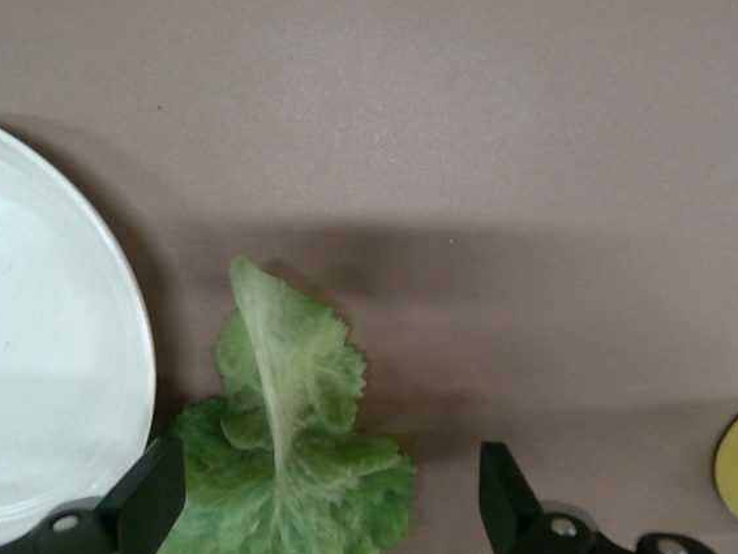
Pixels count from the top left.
Question: How far left/right, up/down and in/out from the fingertips is the lettuce leaf at (291, 488) (centimeters)? Digits only. Count right and down and forward as positive.
Answer: [-2.1, +3.4, +3.8]

